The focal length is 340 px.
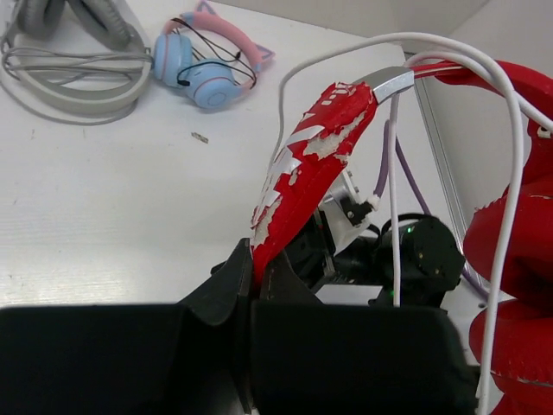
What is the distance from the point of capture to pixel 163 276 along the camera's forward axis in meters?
0.490

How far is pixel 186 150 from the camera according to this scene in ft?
1.839

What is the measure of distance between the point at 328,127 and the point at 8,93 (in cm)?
56.4

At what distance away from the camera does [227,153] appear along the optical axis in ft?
1.936

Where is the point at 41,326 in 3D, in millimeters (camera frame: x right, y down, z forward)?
(-23, 11, 33)

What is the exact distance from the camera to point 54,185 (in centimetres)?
46.8

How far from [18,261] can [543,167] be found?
1.746 feet

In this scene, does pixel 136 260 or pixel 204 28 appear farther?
pixel 204 28

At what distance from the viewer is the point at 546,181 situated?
0.458ft

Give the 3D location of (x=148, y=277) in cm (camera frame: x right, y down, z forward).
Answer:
(-18.3, 9.6, 48.1)

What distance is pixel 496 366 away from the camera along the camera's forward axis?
0.152 m

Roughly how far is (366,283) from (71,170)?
43.0 centimetres

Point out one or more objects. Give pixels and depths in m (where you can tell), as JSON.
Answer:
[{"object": "peeling red headband", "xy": [302, 176], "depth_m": 0.104}, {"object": "thin white cable", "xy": [393, 199]}, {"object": "red earcups", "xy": [519, 259], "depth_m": 0.149}]

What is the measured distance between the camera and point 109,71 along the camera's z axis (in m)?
0.535

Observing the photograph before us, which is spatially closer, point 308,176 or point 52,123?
point 308,176

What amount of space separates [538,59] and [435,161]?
0.891ft

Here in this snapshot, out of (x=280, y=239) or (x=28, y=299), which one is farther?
(x=28, y=299)

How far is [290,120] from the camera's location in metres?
0.666
